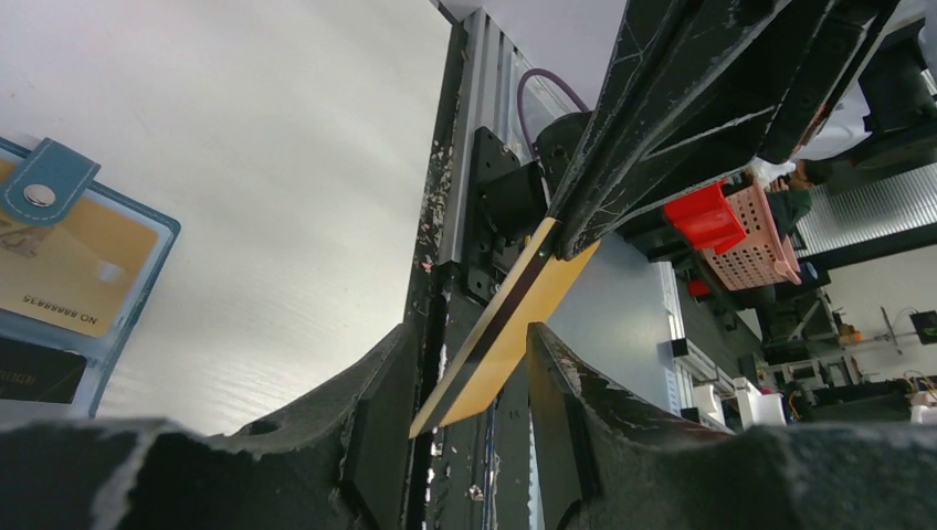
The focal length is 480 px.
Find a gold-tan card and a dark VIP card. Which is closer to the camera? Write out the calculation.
Gold-tan card: at (73, 262), depth ≈ 19.9 cm
Dark VIP card: at (40, 370), depth ≈ 17.8 cm
Comparison: 17.8 < 19.9
Closer: dark VIP card
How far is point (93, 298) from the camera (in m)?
0.202
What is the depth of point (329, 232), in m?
0.325
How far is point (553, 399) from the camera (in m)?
0.087
